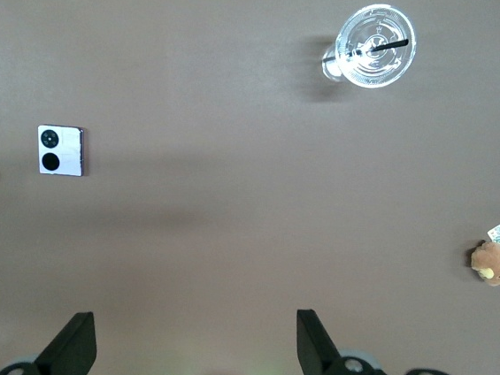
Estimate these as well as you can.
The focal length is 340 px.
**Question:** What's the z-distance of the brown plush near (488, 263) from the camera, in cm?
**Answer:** 59.2

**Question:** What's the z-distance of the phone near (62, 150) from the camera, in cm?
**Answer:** 59.6

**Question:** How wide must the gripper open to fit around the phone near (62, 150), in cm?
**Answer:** 8.1

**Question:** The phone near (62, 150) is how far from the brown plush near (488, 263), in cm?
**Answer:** 76.9

